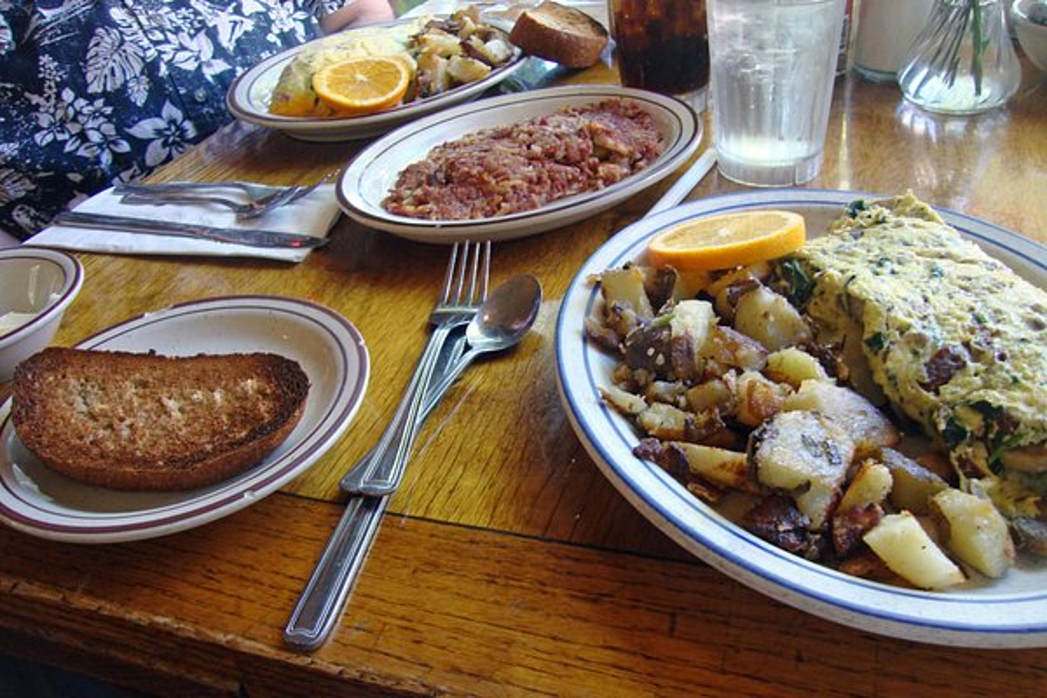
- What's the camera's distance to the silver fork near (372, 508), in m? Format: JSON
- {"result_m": 0.465}
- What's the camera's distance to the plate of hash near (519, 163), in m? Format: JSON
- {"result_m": 0.647}
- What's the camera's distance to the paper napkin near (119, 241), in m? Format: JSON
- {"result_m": 0.677}
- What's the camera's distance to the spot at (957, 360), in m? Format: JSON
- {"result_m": 0.431}
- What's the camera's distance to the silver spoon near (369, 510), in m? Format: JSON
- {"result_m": 0.464}
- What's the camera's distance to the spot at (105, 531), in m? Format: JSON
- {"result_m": 0.441}
